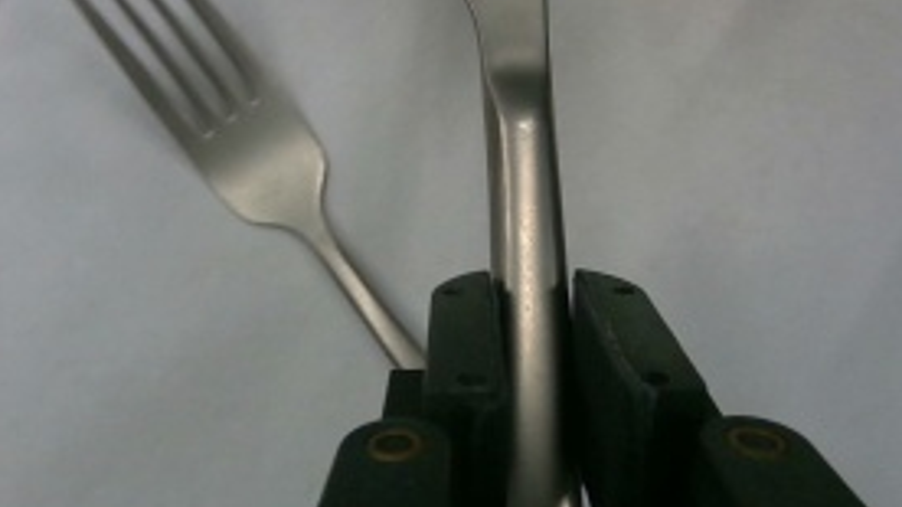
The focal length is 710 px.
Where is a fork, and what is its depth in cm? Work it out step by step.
Location: (230, 116)
Opposite edges: (208, 182), (299, 113)
Size in pixels = sqrt((299 - 208)**2 + (182 - 113)**2) = 114 px
True size ~ 2.4 cm
Depth = focal length * true size / size in pixels = 710 * 2.4 / 114 = 14.9 cm
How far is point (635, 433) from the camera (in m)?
0.071
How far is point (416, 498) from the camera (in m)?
0.060
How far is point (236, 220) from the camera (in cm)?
14.9
